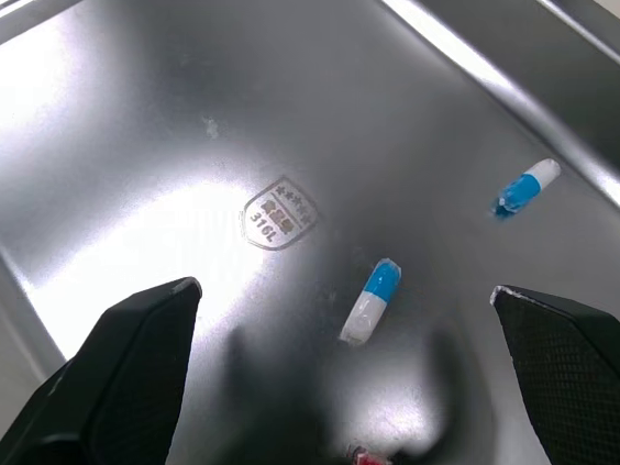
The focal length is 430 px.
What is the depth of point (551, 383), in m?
0.078
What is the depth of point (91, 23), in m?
0.158
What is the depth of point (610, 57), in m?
0.137
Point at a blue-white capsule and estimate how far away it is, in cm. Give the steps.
Pixel: (383, 283)
Endpoints: (350, 343), (393, 263)
Apparent span = √((393 - 350)² + (343 - 263)²) = 91 px
Actual span ≈ 2.7 cm
Depth = focal length × actual span / apparent span = 430 × 2.7 / 91 = 12.8 cm
